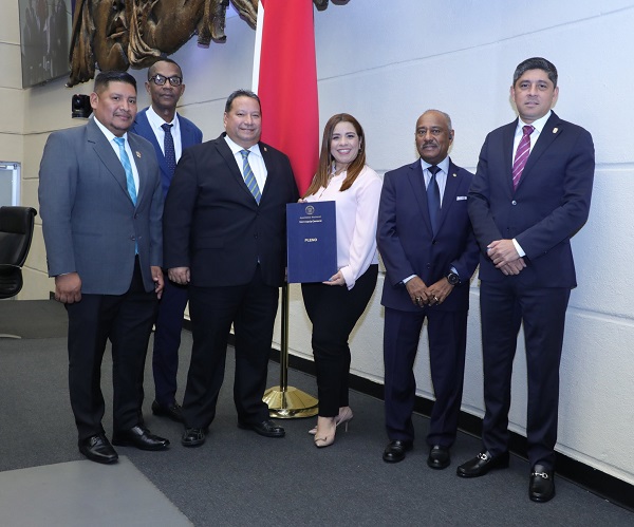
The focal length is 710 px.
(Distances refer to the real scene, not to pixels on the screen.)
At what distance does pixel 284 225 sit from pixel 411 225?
1.87 feet

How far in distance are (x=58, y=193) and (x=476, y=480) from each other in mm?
1875

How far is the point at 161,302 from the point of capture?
3369 mm

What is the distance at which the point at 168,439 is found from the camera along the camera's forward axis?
9.98 ft

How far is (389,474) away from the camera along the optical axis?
2721mm

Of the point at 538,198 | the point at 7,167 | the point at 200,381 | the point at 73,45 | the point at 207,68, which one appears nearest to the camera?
the point at 538,198

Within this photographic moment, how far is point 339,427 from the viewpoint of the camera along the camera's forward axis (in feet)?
10.8

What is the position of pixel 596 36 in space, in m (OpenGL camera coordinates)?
(1.05, 0.85, -2.65)

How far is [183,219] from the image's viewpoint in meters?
2.87

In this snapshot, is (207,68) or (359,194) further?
(207,68)

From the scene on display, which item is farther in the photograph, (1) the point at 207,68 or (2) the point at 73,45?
(2) the point at 73,45

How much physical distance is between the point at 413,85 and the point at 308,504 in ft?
6.96

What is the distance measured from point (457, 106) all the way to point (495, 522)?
188 centimetres

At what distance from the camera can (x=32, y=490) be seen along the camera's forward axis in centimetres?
245

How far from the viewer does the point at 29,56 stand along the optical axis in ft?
25.3

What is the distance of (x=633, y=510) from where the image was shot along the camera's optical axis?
8.09ft

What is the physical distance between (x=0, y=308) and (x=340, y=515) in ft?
17.7

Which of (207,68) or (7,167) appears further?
(7,167)

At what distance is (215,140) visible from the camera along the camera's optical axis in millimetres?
2969

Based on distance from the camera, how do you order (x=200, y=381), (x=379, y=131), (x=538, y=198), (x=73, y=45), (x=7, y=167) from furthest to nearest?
(x=7, y=167) > (x=73, y=45) > (x=379, y=131) > (x=200, y=381) > (x=538, y=198)

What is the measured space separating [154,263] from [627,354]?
6.10 ft

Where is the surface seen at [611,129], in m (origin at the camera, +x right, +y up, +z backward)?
(1.09, 0.50, -2.61)

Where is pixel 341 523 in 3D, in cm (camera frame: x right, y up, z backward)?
(8, -84, -229)
